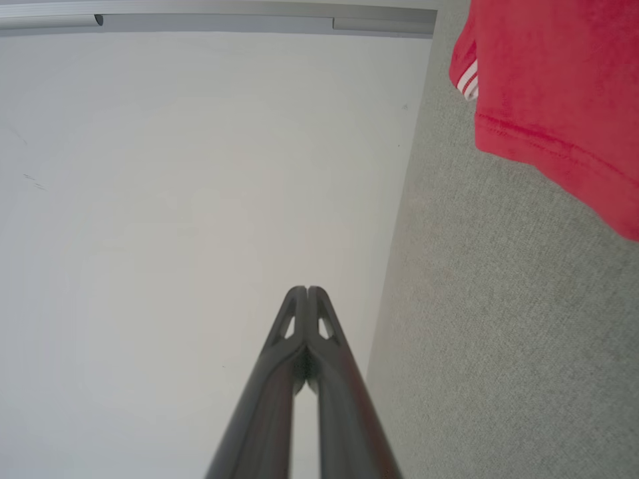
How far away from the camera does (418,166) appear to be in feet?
1.116

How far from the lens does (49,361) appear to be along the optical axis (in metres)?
0.698

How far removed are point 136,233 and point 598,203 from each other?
652 mm

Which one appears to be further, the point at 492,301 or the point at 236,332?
the point at 236,332

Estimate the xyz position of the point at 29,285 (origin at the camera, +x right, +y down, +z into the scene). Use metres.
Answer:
(-0.579, 0.093, 0.615)

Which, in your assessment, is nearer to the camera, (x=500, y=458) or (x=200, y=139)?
(x=500, y=458)

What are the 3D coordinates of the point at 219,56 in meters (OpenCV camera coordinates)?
(-0.156, -0.286, 0.500)

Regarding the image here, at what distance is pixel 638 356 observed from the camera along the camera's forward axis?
12.7cm

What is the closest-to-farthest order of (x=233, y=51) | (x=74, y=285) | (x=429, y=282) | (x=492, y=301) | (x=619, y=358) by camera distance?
(x=619, y=358) < (x=492, y=301) < (x=429, y=282) < (x=233, y=51) < (x=74, y=285)

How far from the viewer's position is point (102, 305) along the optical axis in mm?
652

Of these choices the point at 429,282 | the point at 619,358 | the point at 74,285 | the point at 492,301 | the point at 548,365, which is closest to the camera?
the point at 619,358

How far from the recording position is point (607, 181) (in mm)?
124

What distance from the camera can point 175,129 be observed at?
1.745ft

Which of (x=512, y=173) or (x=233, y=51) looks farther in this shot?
(x=233, y=51)

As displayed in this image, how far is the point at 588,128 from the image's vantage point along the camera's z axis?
0.424ft

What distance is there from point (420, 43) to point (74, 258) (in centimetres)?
72.6

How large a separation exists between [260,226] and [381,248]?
0.247m

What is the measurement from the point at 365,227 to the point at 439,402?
40.7 cm

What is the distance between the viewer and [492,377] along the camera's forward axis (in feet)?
0.699

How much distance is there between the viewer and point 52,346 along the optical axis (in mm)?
681

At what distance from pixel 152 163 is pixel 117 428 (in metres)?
0.711

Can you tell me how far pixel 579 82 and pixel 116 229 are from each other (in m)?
0.667

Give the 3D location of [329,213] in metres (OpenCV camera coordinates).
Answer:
(0.018, -0.050, 0.633)
